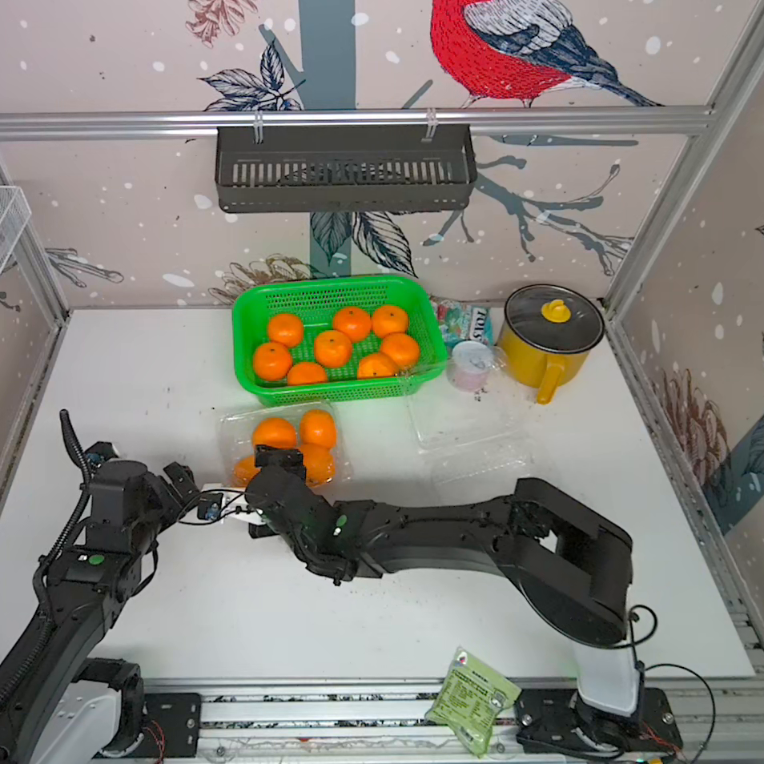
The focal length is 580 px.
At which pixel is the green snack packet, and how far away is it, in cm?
(463, 320), 116.0 cm
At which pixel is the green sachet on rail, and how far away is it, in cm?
(465, 704), 75.4 cm
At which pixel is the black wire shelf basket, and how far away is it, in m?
(266, 169), 1.078 m
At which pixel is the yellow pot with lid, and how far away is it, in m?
(548, 331), 1.024 m
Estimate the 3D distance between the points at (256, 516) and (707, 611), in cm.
70.2
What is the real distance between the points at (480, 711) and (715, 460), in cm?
57.8
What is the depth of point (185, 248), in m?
1.161
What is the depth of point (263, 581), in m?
0.876
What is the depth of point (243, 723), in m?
0.762
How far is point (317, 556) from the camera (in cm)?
66.5
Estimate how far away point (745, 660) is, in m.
0.802
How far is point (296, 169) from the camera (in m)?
1.077
